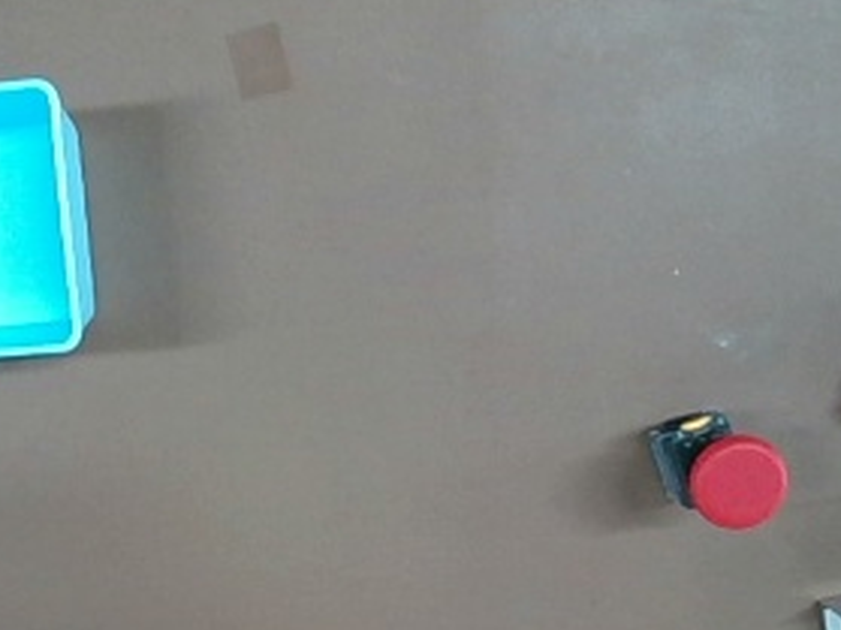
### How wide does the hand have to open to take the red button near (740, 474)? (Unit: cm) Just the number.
3.8

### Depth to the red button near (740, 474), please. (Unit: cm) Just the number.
46.9

